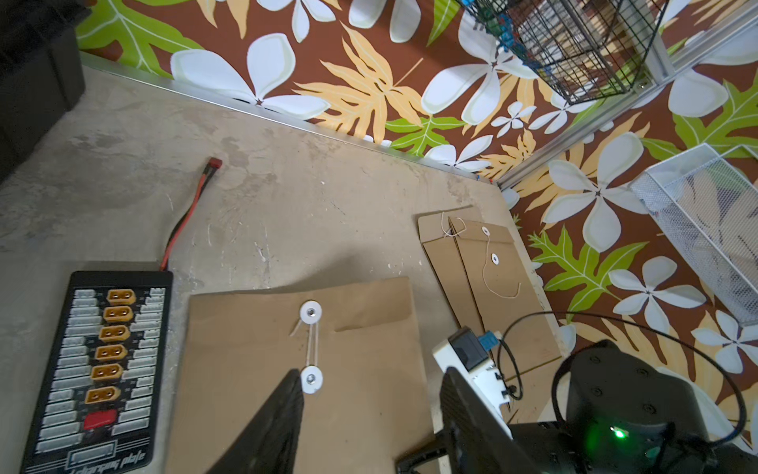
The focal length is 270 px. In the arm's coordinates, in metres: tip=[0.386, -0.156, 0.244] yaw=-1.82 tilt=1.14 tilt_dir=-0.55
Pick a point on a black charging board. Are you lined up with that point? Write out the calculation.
Black charging board: pixel (98, 361)
Going straight down, the gripper lands at: (248, 407)
Offset right in the picture ≈ -0.119 m
Offset up in the picture ≈ 0.025 m
Picture right, in the arm's axes = (cos(yaw), sin(yaw)) = (cos(-1.82), sin(-1.82)) = (-0.247, -0.969)
Picture up, in the arm's axes = (-sin(yaw), cos(yaw)) = (0.969, -0.247)
Move = offset right × picture right + offset up × picture up = -0.119 × (-0.247, -0.969) + 0.025 × (0.969, -0.247) = (0.054, 0.109) m
Goal = tip + move = (0.386, -0.156) + (0.054, 0.109) = (0.440, -0.047) m
Distance to move = √(0.054² + 0.109²) = 0.122 m
Lined up (within 0.02 m)? 0.122 ≥ 0.02, so no
